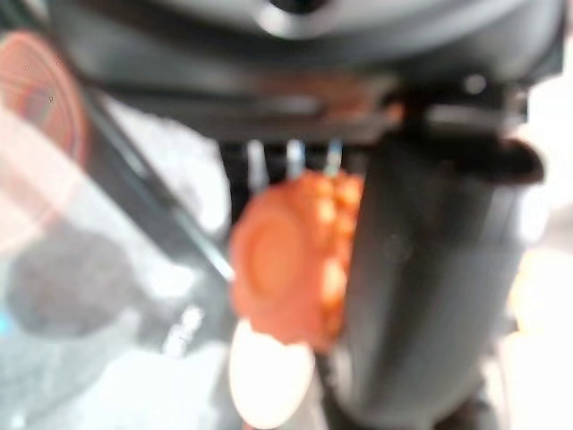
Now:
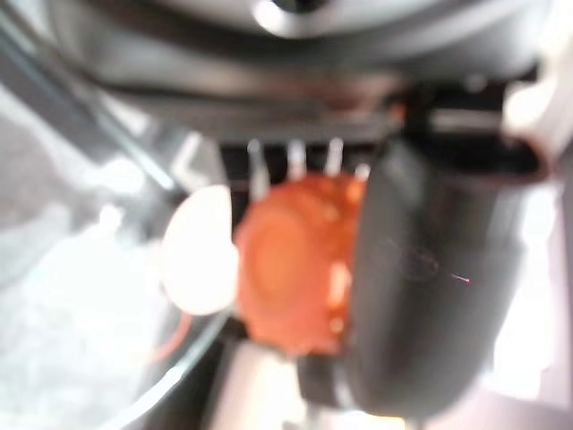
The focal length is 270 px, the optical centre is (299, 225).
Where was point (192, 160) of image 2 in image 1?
hidden
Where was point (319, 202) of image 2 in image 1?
moved
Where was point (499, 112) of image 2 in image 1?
on the gripper
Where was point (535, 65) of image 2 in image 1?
on the gripper
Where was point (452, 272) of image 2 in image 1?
on the gripper
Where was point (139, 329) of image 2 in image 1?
out of view
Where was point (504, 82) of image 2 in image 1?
on the gripper
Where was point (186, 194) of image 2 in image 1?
hidden
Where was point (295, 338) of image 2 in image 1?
moved
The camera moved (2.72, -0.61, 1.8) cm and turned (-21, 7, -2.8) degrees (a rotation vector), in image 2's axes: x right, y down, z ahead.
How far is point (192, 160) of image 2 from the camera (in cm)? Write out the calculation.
Match in image 1: hidden, so can't triangulate
Depth ≈ 37.1 cm
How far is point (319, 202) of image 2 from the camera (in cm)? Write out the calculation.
Match in image 1: it moved, so can't triangulate
Depth ≈ 10.6 cm
